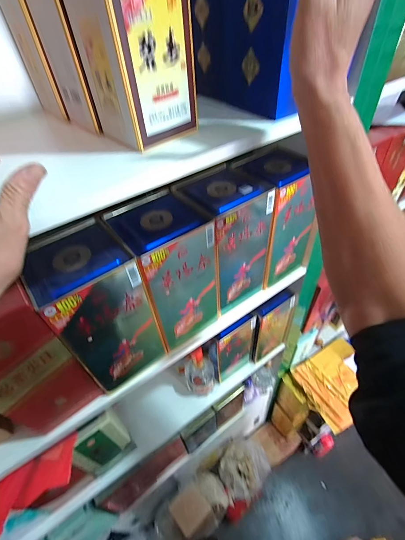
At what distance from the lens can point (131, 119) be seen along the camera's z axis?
0.34 metres

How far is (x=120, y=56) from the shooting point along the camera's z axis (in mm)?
300

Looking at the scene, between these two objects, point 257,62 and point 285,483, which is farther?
point 285,483

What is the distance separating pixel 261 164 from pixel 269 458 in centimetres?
163.0

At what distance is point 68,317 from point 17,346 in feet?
0.23

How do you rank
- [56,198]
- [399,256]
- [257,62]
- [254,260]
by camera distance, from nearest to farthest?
[399,256], [56,198], [257,62], [254,260]

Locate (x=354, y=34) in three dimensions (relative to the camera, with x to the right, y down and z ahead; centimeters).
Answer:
(13.9, -21.4, 26.1)

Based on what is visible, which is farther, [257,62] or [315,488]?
[315,488]

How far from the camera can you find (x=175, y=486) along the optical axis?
1.34 meters

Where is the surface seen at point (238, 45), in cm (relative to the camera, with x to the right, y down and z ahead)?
(5.3, -32.7, 41.8)

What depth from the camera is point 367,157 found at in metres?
0.29

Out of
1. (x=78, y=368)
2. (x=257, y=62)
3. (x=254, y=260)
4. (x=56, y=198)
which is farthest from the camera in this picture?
(x=254, y=260)

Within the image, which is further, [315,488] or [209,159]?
[315,488]

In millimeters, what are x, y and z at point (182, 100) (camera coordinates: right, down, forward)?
(-25, -219, 369)

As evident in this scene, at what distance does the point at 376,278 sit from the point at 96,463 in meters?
0.77

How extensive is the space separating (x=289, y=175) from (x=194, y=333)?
1.217 ft

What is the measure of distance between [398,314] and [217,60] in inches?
18.28

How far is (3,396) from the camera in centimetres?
38.2

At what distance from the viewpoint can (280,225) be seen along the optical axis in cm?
57.7

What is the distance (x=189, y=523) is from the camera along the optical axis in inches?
40.22

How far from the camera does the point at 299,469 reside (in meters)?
1.68

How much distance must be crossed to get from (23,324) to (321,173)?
0.39 meters

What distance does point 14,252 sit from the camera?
238 millimetres
